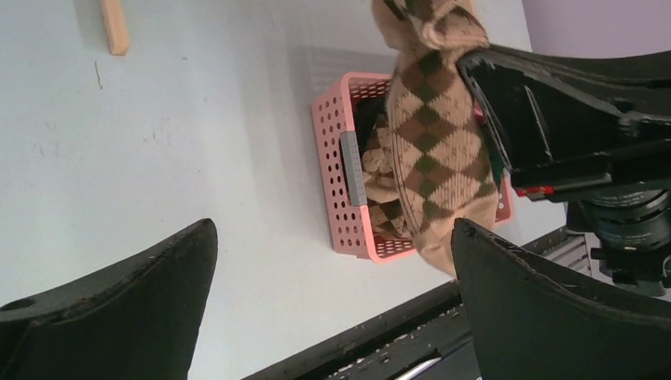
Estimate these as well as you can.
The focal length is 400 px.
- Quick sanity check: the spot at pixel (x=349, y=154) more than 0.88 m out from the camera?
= No
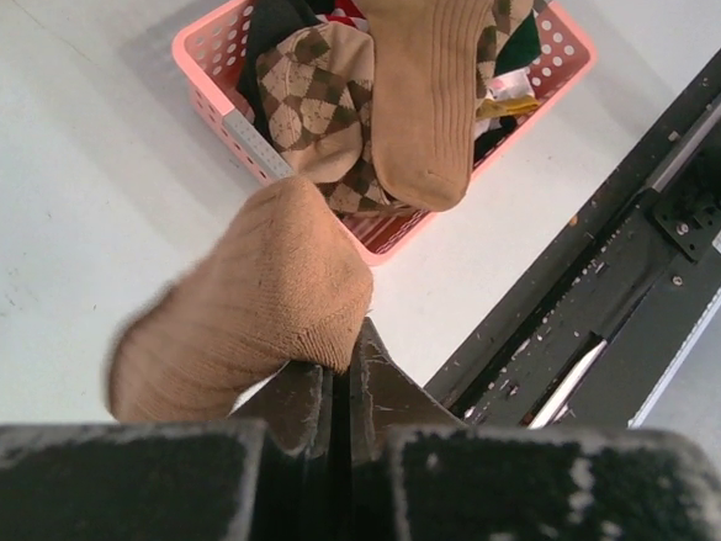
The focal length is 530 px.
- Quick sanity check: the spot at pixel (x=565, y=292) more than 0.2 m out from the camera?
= Yes
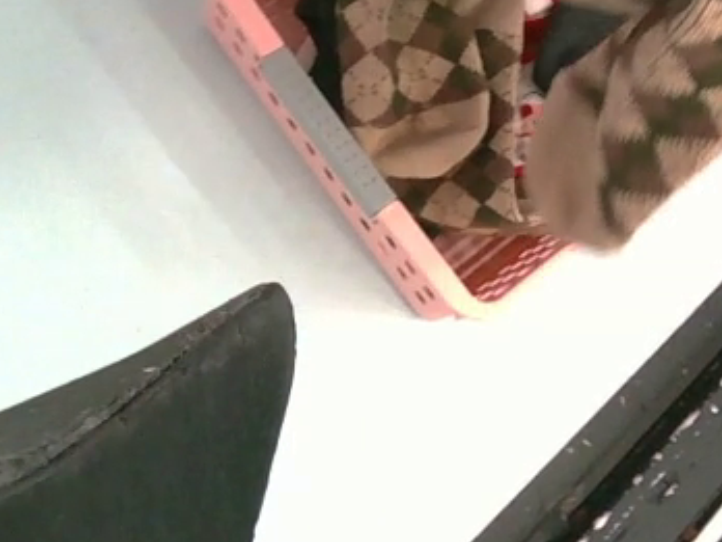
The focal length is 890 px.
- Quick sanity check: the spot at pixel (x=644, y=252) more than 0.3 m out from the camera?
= Yes
